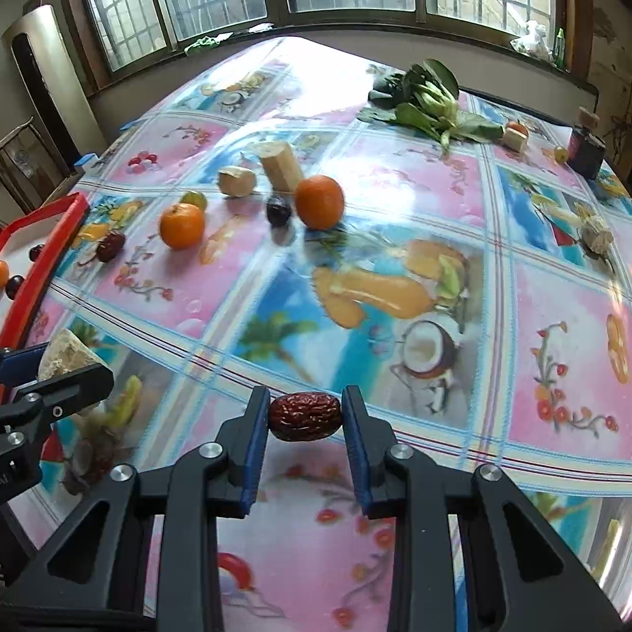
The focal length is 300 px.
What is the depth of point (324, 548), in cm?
10.1
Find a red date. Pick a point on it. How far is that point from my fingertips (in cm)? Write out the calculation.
Where the fingertips would meet: pixel (306, 403), depth ≈ 12.9 cm
Red date: pixel (305, 416), depth ≈ 10.9 cm
Ahead = object depth - fingertip depth = 10.9 - 12.9 = -2.0 cm
Right of the fingertips ≈ 0.0 cm
Down from the fingertips ≈ 0.0 cm
Straight-line distance = √(ahead² + right² + down²) = √((-2.0)² + 0.0² + 0.0²) = 2.0 cm
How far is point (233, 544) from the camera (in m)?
0.105
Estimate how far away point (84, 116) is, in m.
1.123
